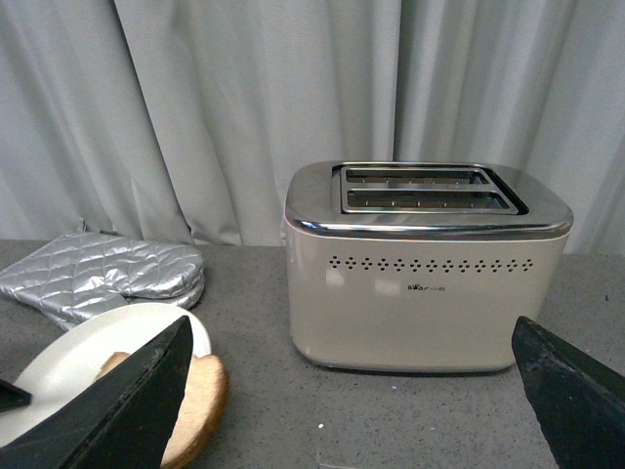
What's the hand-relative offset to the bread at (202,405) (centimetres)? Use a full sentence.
The bread at (202,405) is 9.5 centimetres left, 19.7 centimetres down and 12.3 centimetres forward.
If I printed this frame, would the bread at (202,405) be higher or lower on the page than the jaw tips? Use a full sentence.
In the frame, the bread at (202,405) appears lower than the jaw tips.
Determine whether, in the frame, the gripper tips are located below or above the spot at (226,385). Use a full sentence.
The gripper tips appear above the spot at (226,385) in the frame.
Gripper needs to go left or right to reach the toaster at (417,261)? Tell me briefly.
Right, judging by the image.
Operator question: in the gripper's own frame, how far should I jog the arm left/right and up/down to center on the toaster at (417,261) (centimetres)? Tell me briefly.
Shift 7.7 centimetres right and 10.6 centimetres down.
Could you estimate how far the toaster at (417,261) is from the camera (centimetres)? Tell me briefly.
It's roughly 32.0 centimetres from the lens.
